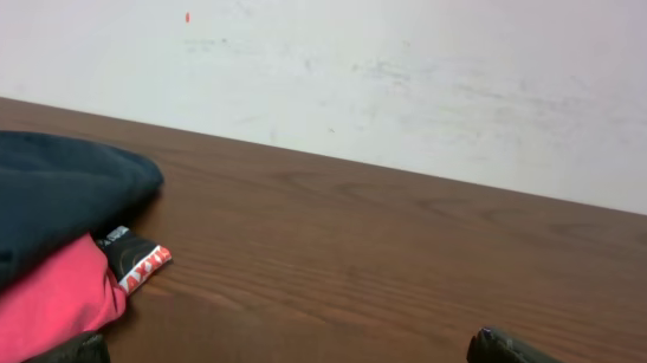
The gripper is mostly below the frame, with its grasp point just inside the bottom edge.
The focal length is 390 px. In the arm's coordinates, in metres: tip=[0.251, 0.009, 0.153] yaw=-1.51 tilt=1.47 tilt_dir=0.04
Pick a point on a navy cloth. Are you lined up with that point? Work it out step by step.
Navy cloth: pixel (15, 190)
Going straight down, the gripper lands: below the picture
Error right in the picture ≈ -0.160 m
Error up in the picture ≈ 0.141 m
Picture right, in the arm's axes = (cos(yaw), sin(yaw)) = (cos(-1.51), sin(-1.51)) = (0.061, -0.998)
Picture up, in the arm's axes = (-sin(yaw), cos(yaw)) = (0.998, 0.061)
Move = error right × picture right + error up × picture up = -0.160 × (0.061, -0.998) + 0.141 × (0.998, 0.061) = (0.131, 0.168) m
New position = tip + move = (0.251, 0.009) + (0.131, 0.168) = (0.382, 0.177) m
Distance to move = √(0.131² + 0.168²) = 0.213 m
Lined up (within 0.02 m)? 0.213 ≥ 0.02, so no
